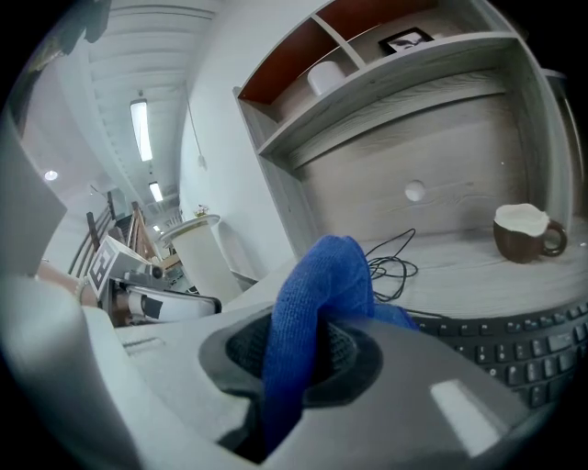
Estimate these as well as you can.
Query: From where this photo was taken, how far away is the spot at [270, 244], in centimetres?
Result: Roughly 83.8 centimetres.
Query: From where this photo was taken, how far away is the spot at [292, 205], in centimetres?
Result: Roughly 41.0 centimetres.
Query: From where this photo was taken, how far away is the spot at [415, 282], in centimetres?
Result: Roughly 16.8 centimetres.
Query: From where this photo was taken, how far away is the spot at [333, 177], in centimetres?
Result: Roughly 37.6 centimetres.
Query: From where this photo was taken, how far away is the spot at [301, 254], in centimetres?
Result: Roughly 41.2 centimetres.
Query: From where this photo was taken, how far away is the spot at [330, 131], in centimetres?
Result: Roughly 30.7 centimetres.
